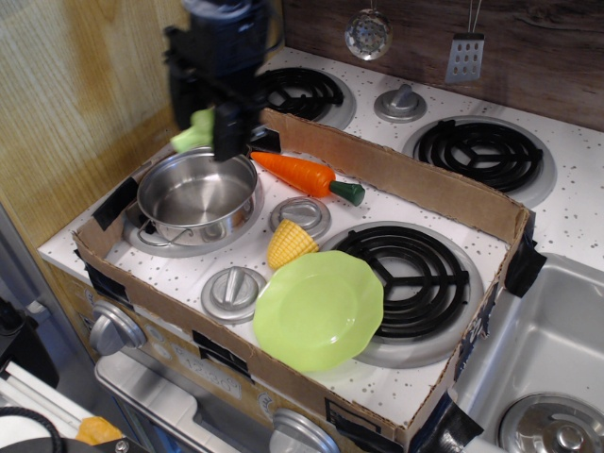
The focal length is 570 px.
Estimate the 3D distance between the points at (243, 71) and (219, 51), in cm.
2.9
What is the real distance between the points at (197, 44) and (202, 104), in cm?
7.1
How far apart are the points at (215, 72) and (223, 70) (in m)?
0.006
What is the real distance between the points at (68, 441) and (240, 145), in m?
0.226
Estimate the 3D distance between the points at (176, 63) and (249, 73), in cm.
5.7
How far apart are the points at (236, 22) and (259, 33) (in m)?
0.031
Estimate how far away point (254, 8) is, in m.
0.355
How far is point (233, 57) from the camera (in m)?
0.370
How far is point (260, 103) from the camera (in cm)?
36.5
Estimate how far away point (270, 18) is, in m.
0.370
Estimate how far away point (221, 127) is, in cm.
38.4
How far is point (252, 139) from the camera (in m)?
0.380
